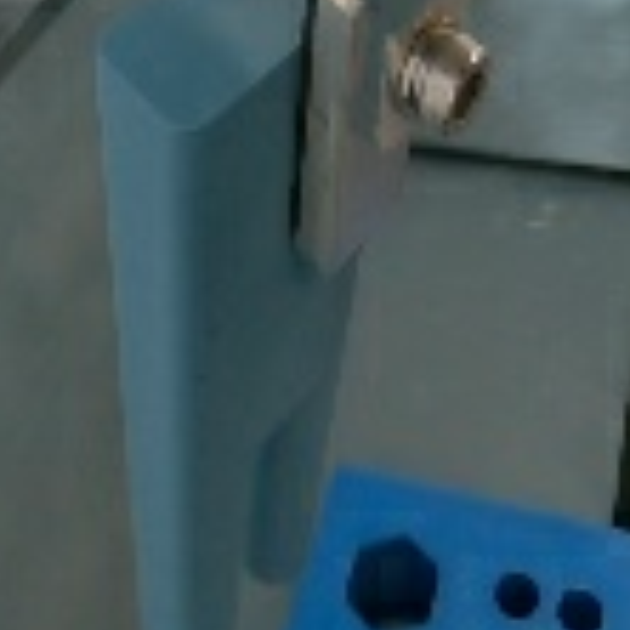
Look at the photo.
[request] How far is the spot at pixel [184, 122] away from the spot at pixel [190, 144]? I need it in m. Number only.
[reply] 0.002
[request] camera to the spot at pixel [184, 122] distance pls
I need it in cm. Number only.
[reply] 11.2
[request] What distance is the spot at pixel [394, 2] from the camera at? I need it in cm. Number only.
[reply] 11.6
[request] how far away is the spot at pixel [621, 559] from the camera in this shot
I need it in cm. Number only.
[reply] 40.3
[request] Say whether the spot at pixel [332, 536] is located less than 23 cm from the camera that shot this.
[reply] no
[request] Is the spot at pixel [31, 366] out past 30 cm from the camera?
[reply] yes
